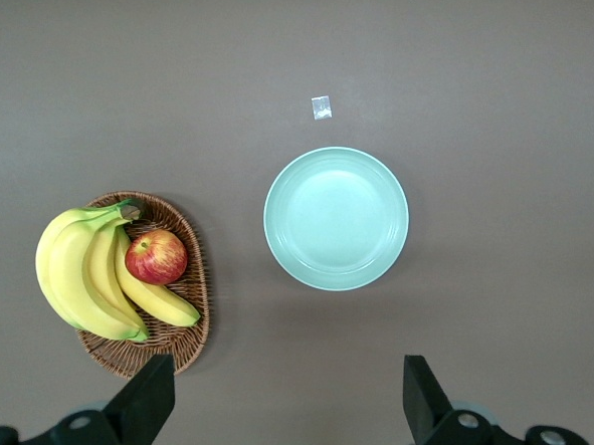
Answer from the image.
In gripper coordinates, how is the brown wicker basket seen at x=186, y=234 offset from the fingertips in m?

left: 0.169; up: 0.004; forward: 0.379

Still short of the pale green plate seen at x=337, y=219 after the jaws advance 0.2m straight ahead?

yes

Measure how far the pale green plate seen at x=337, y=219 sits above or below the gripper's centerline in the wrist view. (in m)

up: 0.024

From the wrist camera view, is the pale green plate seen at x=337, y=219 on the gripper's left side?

no

